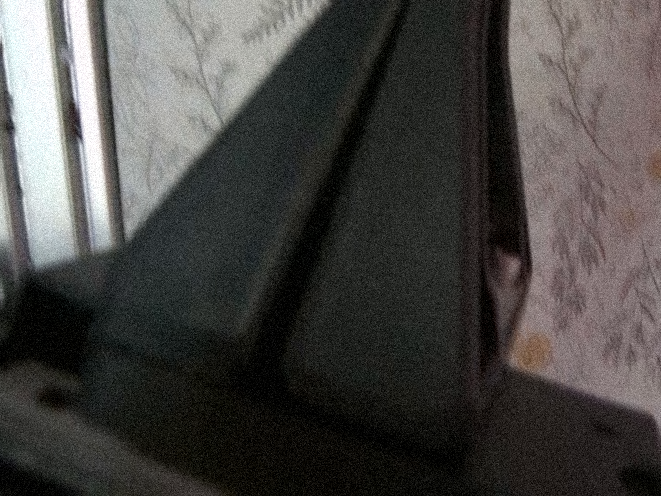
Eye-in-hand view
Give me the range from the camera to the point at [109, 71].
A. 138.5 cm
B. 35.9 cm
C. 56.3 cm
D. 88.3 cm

B

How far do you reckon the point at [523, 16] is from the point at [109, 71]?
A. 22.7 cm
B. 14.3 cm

A

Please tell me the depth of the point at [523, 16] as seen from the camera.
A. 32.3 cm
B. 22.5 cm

A

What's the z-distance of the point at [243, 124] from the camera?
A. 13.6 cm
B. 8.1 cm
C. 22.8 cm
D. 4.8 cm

B

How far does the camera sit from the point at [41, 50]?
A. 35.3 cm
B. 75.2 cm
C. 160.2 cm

A

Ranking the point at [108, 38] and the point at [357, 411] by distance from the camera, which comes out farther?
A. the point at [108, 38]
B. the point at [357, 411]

A

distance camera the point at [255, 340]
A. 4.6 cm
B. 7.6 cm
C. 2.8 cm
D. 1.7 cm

B

